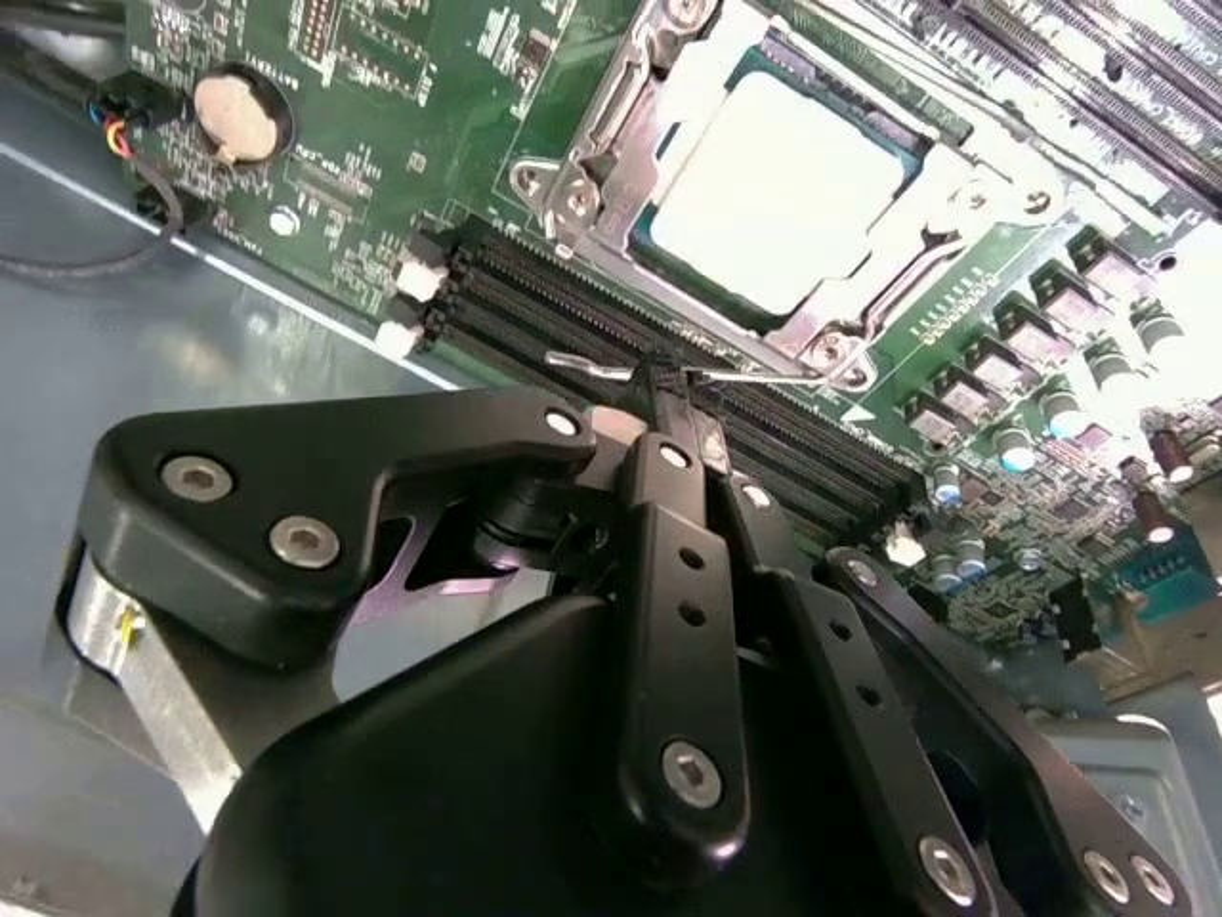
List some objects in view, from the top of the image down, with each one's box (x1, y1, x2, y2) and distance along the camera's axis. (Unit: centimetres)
- green motherboard: [128, 0, 1222, 642]; 17.1 cm
- thin black cable: [0, 155, 185, 281]; 17.9 cm
- black memory slot: [439, 224, 918, 546]; 19.7 cm
- cylindrical capacitor: [1136, 313, 1188, 369]; 16.1 cm
- cylindrical capacitor: [1088, 352, 1140, 405]; 16.9 cm
- cylindrical capacitor: [1041, 392, 1090, 439]; 17.9 cm
- cylindrical capacitor: [993, 426, 1037, 474]; 18.9 cm
- cylindrical capacitor: [1149, 430, 1195, 483]; 18.1 cm
- cylindrical capacitor: [930, 464, 962, 508]; 20.3 cm
- cylindrical capacitor: [1132, 491, 1176, 544]; 19.2 cm
- cylindrical capacitor: [955, 537, 987, 581]; 22.1 cm
- cylindrical capacitor: [1016, 548, 1044, 573]; 22.1 cm
- cylindrical capacitor: [932, 554, 962, 594]; 22.5 cm

